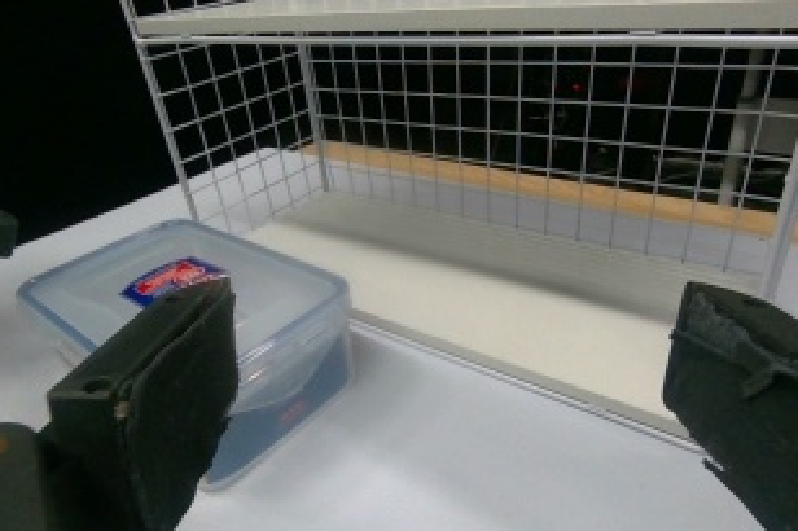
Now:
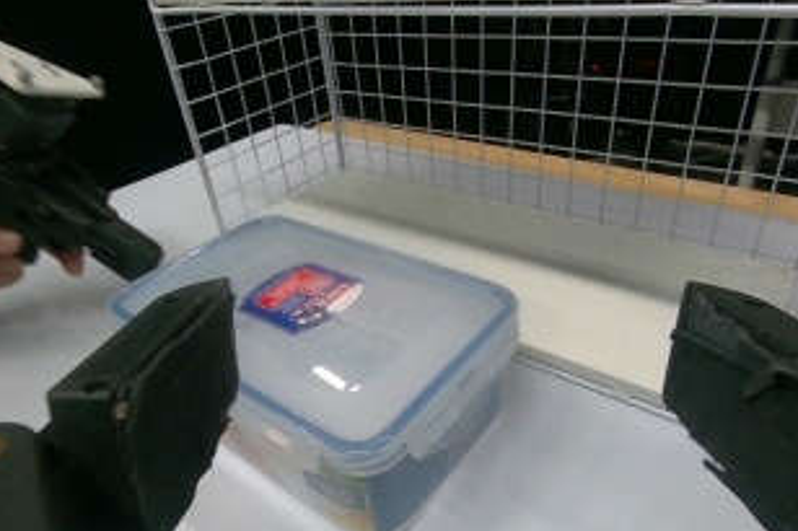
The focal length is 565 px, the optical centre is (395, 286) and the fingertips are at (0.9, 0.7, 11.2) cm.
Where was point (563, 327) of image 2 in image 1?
[540, 343]
